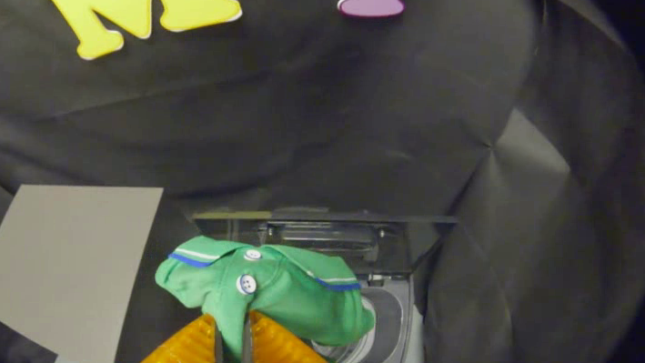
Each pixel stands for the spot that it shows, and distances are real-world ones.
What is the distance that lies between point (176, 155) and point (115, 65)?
1.330ft

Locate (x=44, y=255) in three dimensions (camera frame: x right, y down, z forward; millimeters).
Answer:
(-394, 123, 267)

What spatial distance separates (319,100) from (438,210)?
22.64 inches

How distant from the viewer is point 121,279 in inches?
10.76

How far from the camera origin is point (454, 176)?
80.7 centimetres

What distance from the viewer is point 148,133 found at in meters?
0.70

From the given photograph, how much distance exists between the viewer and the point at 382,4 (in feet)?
1.52

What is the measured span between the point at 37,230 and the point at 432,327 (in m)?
1.25

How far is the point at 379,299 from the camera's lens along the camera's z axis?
1.682 ft

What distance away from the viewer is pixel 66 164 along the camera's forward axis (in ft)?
2.46

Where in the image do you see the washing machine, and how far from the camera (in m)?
(392,331), 0.470 m

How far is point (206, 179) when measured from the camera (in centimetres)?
97.6

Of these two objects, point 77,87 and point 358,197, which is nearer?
point 77,87

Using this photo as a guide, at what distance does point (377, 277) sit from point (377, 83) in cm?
49.9

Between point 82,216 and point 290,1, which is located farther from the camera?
point 290,1

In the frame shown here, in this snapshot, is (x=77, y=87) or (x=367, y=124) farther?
(x=367, y=124)

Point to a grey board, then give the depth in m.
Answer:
(69, 276), 0.259 m

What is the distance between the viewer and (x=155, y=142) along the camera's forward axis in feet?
2.44

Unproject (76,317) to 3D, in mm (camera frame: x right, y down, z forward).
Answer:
(-287, 195, 225)

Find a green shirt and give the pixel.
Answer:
(273, 288)
